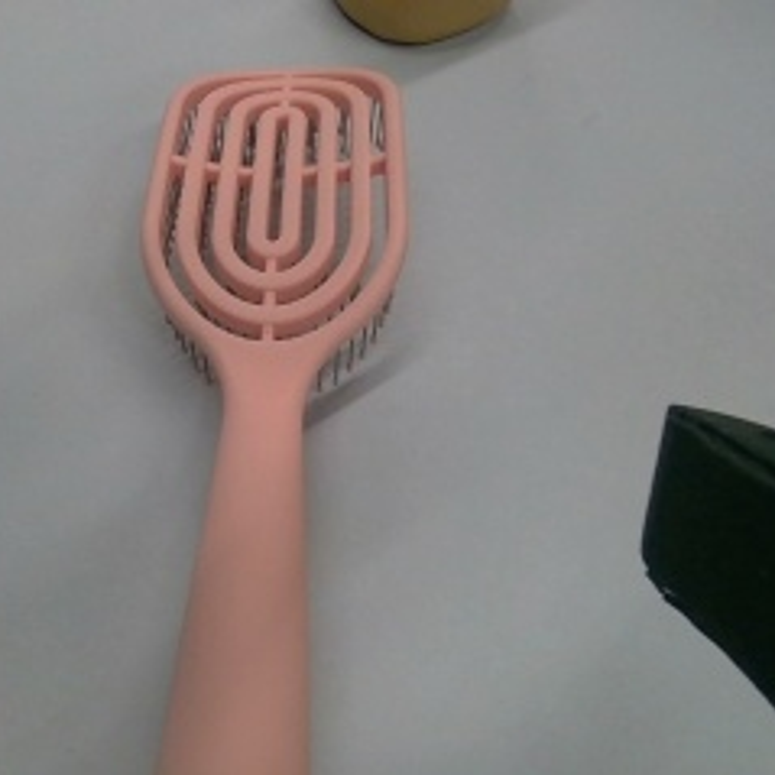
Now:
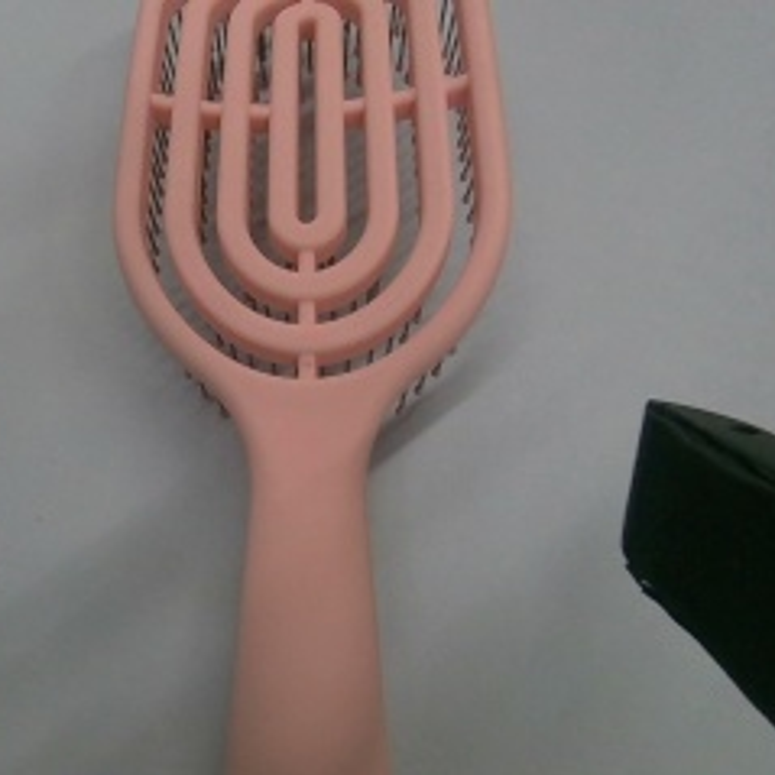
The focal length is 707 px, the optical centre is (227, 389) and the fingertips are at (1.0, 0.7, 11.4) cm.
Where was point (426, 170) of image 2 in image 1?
[355, 212]
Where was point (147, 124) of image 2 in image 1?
[167, 175]
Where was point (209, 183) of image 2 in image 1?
[208, 212]
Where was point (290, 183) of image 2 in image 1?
[263, 218]
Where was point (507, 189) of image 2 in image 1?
[405, 215]
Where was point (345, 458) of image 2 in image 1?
[292, 401]
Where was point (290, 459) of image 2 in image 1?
[251, 393]
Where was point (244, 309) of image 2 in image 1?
[226, 294]
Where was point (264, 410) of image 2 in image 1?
[235, 359]
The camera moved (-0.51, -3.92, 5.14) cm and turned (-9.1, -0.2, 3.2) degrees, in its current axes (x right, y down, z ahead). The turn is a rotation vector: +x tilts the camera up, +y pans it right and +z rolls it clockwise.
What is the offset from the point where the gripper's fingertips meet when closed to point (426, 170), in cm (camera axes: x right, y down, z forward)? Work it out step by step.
In image 1: (355, 212)
Lens distortion: small
Corrected for the turn = (355, 212) rotated by (9.1, 0.2, -3.2) degrees = (351, 79)
Disparity in y = 79 - 170 = -91 px
Pixels from centre = 79 - 389 = -310 px
Depth = (focal length * move down - pixels from centre * move ahead) / disparity = (707 * (-3.92) - (-310) * 5.14) / (-91) = (-2771.44 - (-1593.4)) / (-91) = -1178.04 / (-91) = 12.9 cm
Right of the camera = (x - centre x) * depth / focal length = (426 - 227) * 12.9 / 707 = 3.6 cm
Down from the camera = (y - centre y) * depth / focal length = (170 - 389) * 12.9 / 707 = -4.0 cm
From the fingertips = (right, down, depth) - fingertips = (3.6, -4.0, 12.9) - (1.0, 0.7, 11.4) = (2.6, -4.7, 1.5) cm
Between the fingers? no
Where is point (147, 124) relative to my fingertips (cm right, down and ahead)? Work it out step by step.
In image 1: (167, 175)
Lens distortion: small
Corrected for the turn = (167, 175) rotated by (9.1, 0.2, -3.2) degrees = (150, 49)
Disparity in y = 49 - 124 = -75 px
Pixels from centre = 49 - 389 = -340 px
Depth = (focal length * move down - pixels from centre * move ahead) / disparity = (707 * (-3.92) - (-340) * 5.14) / (-75) = (-2771.44 - (-1747.6)) / (-75) = -1023.84 / (-75) = 13.7 cm
Right of the camera = (x - centre x) * depth / focal length = (147 - 227) * 13.7 / 707 = -1.6 cm
Down from the camera = (y - centre y) * depth / focal length = (124 - 389) * 13.7 / 707 = -5.1 cm
From the fingertips = (right, down, depth) - fingertips = (-1.6, -5.1, 13.7) - (1.0, 0.7, 11.4) = (-2.6, -5.8, 2.3) cm
Between the fingers? no
